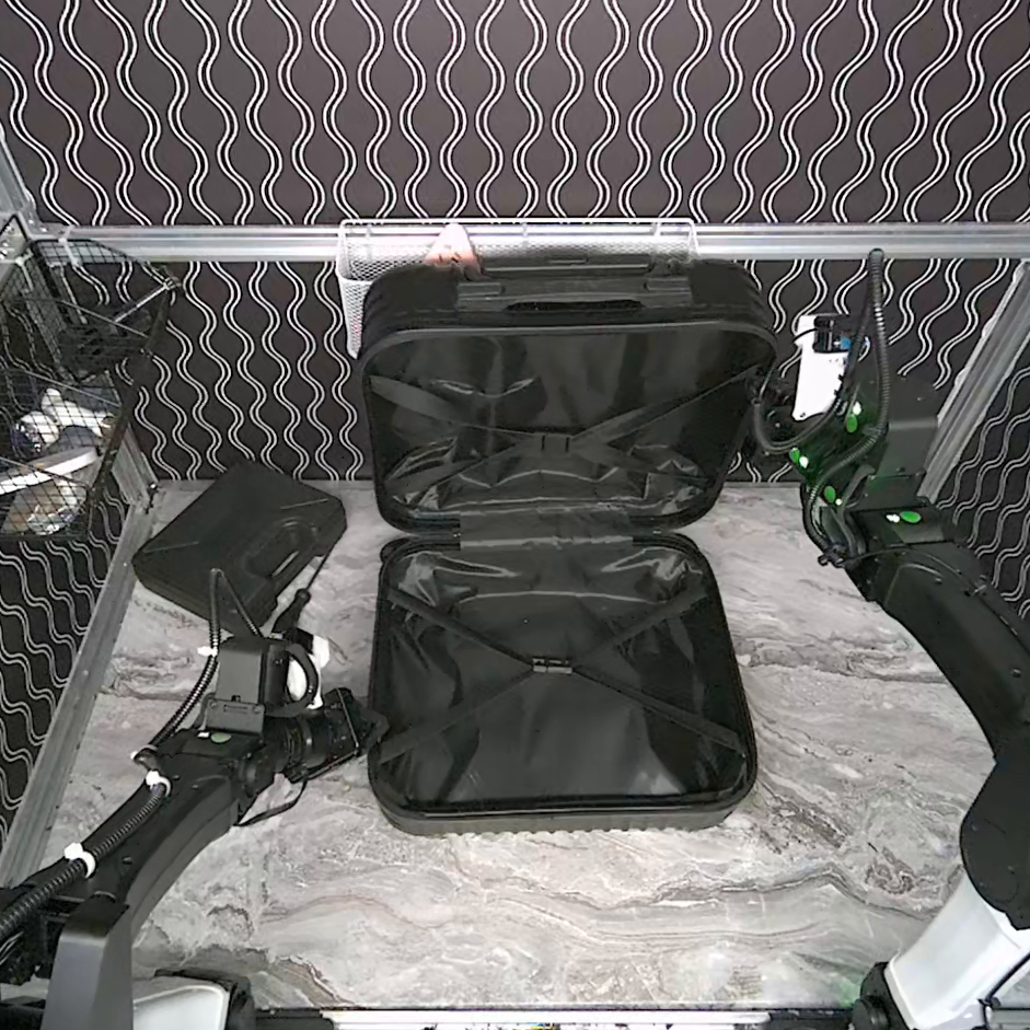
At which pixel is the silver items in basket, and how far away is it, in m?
(43, 493), 0.841 m
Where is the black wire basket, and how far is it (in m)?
(15, 425), 0.854 m
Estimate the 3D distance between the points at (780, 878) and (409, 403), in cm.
63.6
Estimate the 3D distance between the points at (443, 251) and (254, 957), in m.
0.77
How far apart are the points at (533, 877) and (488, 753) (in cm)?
14.3
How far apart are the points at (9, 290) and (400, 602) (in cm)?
54.6
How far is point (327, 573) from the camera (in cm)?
112.6
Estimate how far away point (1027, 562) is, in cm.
101.8
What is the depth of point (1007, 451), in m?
1.38
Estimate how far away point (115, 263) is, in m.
0.94
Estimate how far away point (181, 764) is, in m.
0.61
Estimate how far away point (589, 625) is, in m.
1.06
